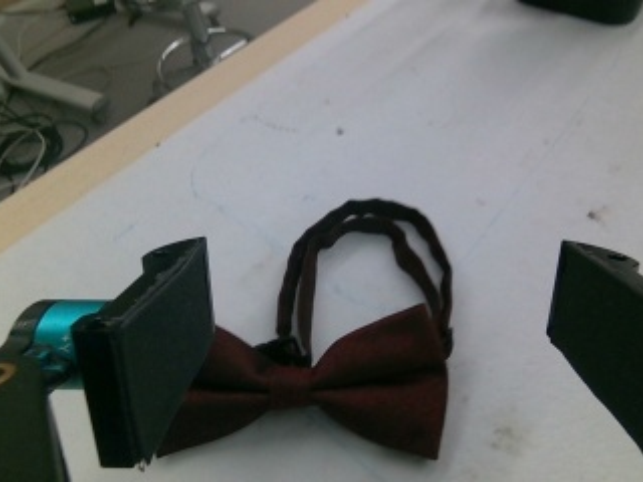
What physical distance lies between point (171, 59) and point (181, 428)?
1.479 metres

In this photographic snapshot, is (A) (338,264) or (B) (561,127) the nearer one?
(A) (338,264)

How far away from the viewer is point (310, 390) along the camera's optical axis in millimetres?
166

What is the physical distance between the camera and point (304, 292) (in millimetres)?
207

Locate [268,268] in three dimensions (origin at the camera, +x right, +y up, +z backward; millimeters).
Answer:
(-28, -14, -230)

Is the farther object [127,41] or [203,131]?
[127,41]

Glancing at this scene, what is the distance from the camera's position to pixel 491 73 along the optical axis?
30.4 centimetres

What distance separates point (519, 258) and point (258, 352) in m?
0.135

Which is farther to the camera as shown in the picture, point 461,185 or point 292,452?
point 461,185

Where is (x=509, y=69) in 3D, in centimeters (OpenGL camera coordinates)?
(13.4, 12.3, -30.5)

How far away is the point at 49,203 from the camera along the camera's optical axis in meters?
0.298

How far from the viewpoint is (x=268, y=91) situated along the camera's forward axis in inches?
12.58

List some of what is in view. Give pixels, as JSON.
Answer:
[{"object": "maroon bow tie", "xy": [334, 386]}]

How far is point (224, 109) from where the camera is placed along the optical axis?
0.312m

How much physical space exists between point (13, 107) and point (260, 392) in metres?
1.744

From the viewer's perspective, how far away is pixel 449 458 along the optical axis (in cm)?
16.7

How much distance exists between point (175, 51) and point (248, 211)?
138.4cm

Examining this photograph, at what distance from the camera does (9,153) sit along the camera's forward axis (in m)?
1.350
